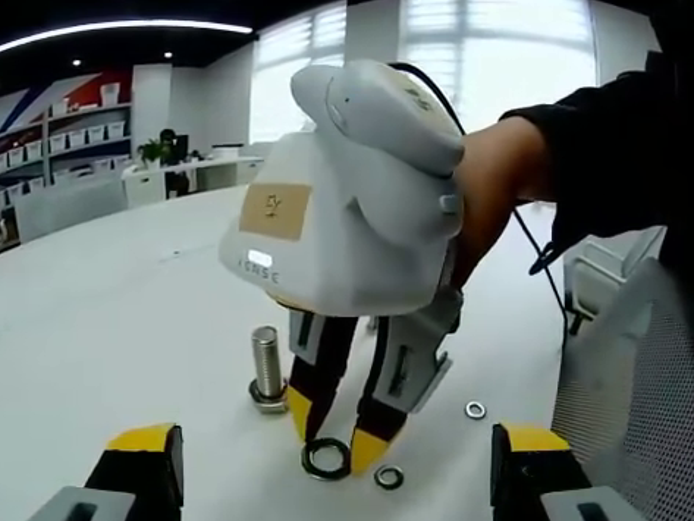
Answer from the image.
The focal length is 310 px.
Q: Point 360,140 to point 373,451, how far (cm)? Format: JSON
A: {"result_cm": 15.5}
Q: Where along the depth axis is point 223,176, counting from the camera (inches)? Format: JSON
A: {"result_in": 128.1}
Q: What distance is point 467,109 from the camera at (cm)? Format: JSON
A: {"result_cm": 237.0}
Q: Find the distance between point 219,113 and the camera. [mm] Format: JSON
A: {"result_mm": 4655}
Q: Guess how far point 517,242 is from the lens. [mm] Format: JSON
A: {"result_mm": 735}
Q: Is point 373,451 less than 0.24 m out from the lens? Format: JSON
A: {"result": true}
